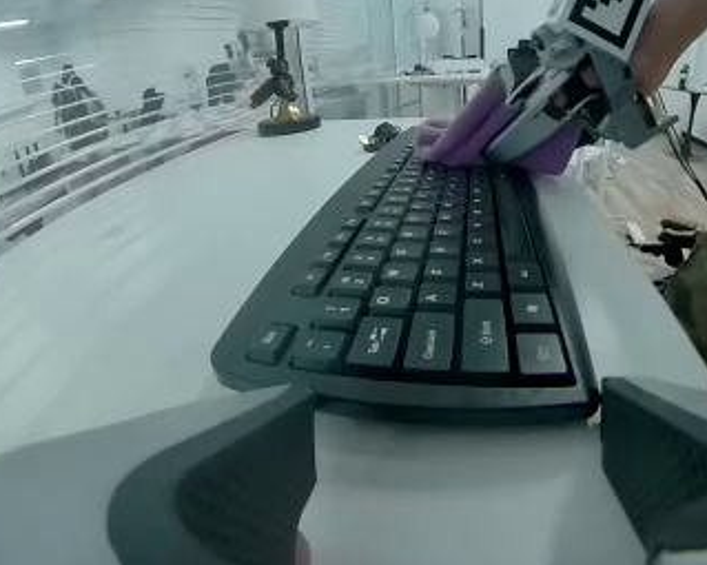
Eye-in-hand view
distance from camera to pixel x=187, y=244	275 millimetres
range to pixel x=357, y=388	112 millimetres
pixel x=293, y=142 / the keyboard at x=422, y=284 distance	487 millimetres
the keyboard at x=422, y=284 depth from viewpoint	147 millimetres
